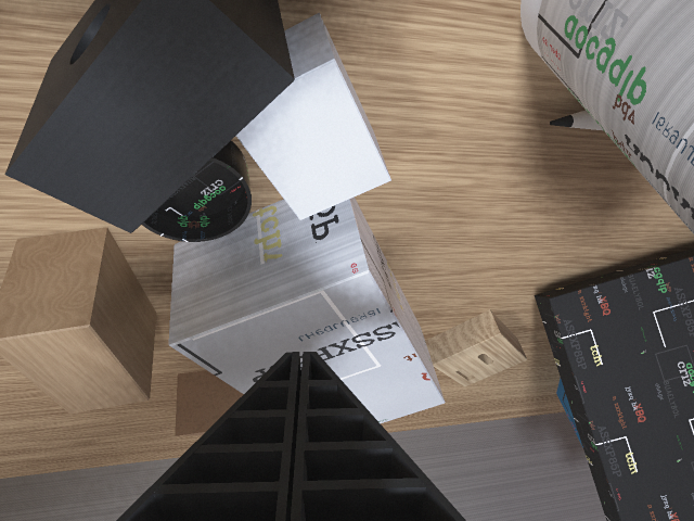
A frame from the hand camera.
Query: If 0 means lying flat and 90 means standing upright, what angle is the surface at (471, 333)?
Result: approximately 90 degrees
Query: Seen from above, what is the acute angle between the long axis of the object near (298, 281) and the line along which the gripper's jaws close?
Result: approximately 69 degrees
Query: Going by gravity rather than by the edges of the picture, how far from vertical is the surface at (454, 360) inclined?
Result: approximately 88 degrees
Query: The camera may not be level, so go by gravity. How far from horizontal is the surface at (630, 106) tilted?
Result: approximately 90 degrees
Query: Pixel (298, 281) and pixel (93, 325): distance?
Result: approximately 86 millimetres
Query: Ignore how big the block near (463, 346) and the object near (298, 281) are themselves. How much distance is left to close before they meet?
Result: approximately 23 millimetres
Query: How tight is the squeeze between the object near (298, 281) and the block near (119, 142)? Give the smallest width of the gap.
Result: approximately 64 millimetres
